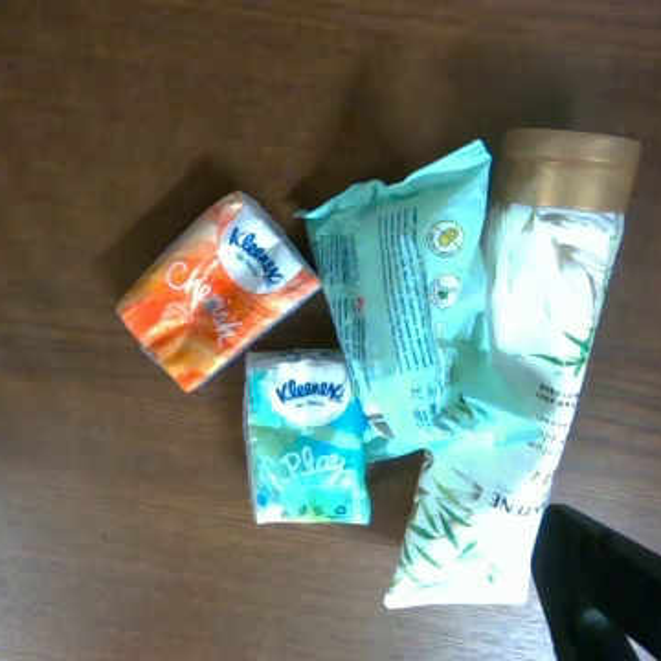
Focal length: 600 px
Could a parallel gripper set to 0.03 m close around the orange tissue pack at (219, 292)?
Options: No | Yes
No
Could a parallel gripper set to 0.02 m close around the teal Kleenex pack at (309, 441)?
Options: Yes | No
No
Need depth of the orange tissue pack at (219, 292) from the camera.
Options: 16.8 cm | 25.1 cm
25.1 cm
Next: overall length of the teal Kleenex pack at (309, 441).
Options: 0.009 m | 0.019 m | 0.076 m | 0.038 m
0.076 m
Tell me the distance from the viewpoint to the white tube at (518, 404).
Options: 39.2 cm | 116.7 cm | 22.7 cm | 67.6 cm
22.7 cm
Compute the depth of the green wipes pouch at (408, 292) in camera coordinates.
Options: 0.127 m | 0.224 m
0.224 m
